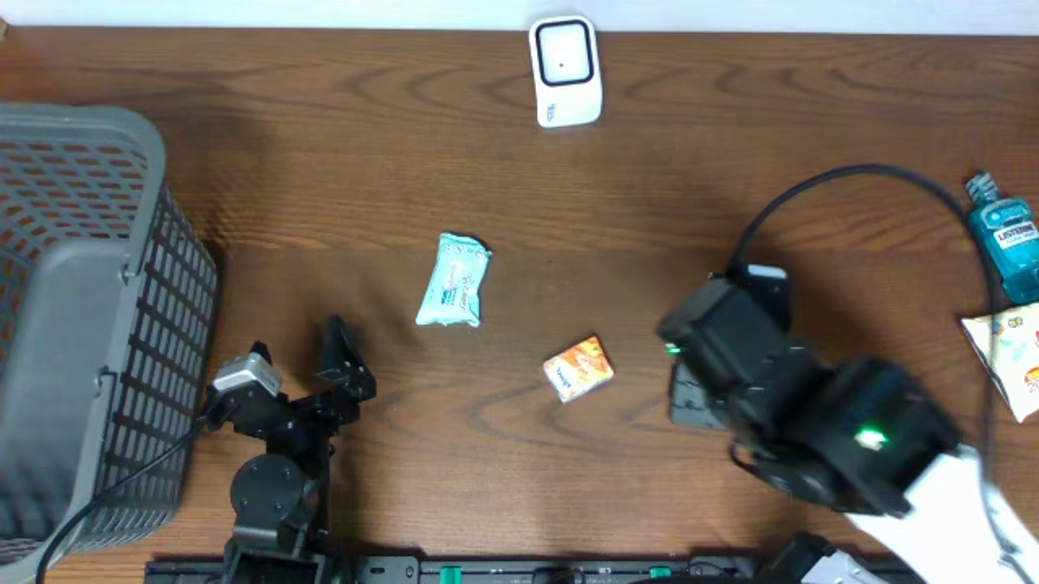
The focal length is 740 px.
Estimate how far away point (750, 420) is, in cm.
46.9
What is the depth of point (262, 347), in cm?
76.0
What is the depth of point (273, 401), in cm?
68.4
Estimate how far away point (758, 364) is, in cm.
44.9
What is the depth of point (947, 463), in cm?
39.7
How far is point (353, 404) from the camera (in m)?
0.711
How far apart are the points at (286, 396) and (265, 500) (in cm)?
13.7
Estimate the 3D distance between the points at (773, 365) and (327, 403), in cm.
39.9
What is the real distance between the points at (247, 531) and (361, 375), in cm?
19.1
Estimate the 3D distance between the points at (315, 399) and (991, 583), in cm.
52.3
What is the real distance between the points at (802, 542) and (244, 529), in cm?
50.8
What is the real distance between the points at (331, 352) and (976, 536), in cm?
51.7
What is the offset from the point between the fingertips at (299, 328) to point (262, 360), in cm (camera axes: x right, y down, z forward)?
-4.1, 3.4, 0.9
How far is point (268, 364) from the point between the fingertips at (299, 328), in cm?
5.4
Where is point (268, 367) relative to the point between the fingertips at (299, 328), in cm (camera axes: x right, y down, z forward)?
-3.6, 4.1, 1.3
